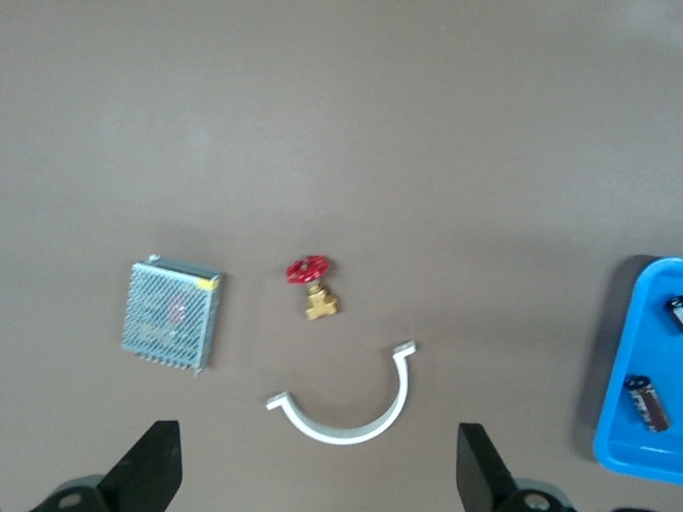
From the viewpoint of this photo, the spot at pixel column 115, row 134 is 59 cm away.
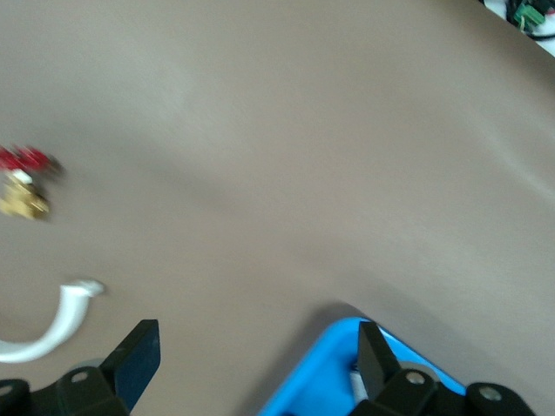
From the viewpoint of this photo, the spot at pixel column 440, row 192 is 37 cm away.
